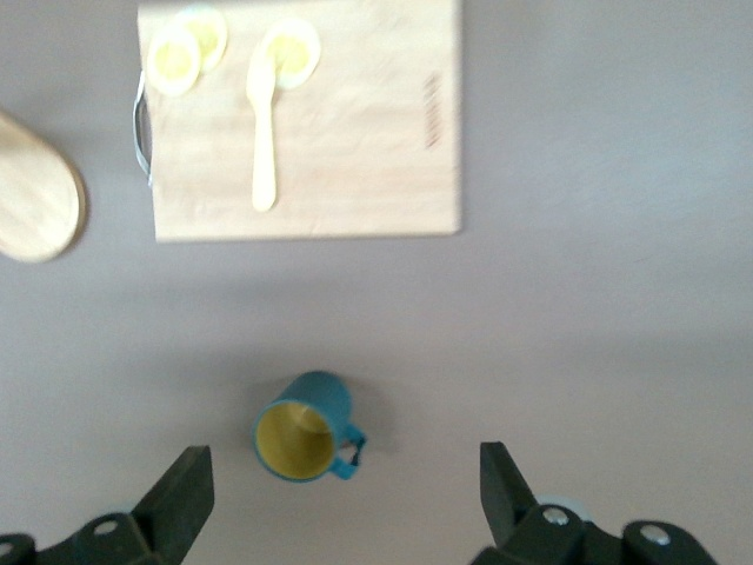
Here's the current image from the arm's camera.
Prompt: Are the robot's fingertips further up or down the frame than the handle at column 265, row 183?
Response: Down.

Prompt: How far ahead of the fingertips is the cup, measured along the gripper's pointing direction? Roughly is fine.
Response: 31 cm.

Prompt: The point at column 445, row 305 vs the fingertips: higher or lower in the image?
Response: Higher.

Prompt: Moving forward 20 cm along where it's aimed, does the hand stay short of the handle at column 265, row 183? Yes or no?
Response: Yes.

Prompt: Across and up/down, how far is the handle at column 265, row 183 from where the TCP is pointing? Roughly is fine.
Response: 10 cm left, 13 cm up.

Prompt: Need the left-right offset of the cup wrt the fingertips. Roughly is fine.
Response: 7 cm left.

